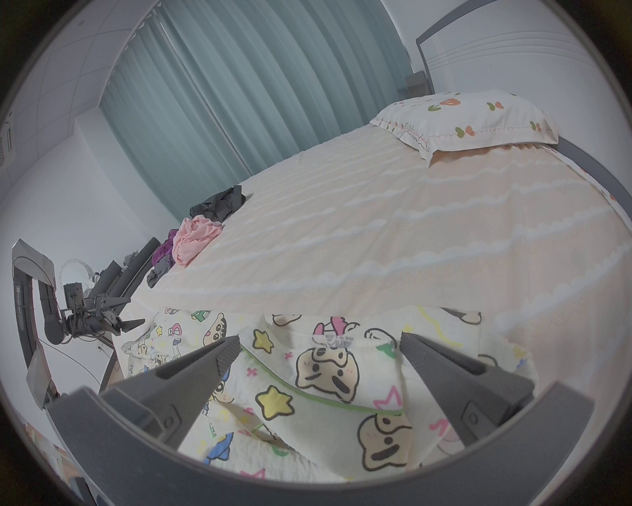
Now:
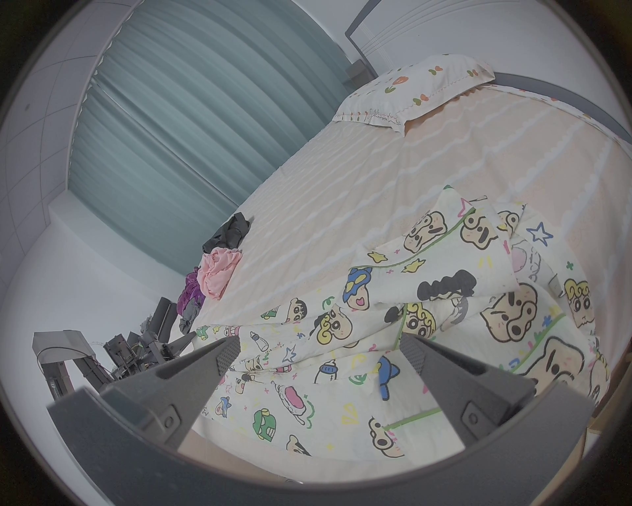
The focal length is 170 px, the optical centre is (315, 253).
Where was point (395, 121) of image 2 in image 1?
[424, 146]
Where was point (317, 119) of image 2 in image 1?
[358, 115]
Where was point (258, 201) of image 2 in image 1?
[265, 179]
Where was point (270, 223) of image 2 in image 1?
[257, 209]
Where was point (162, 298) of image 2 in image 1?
[153, 238]
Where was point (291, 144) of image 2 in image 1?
[324, 132]
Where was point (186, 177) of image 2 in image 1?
[211, 130]
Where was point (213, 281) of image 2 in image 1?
[184, 248]
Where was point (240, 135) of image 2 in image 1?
[276, 106]
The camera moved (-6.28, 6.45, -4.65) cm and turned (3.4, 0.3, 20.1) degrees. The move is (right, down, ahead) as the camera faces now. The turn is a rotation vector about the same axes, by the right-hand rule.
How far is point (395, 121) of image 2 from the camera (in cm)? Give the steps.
In image 1: (424, 146)
Lens distortion: too large to triangulate
Estimated depth ~ 32.6 cm
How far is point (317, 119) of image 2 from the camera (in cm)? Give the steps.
In image 1: (358, 115)
Lens distortion: too large to triangulate
Estimated depth ~ 120.6 cm
